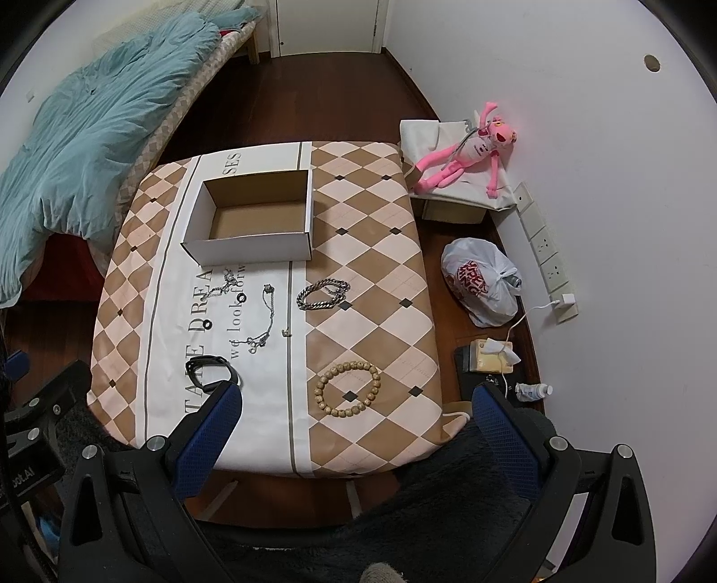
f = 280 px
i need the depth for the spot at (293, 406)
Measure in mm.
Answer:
I'd say 323mm.
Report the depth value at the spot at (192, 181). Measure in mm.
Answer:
Roughly 440mm.
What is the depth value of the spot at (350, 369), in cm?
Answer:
34.5cm or so.
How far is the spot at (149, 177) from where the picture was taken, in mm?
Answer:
It's about 445mm away.
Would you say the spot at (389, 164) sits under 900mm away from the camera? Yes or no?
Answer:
yes
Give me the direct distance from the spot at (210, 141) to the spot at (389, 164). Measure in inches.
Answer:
Best guess: 46.5in.
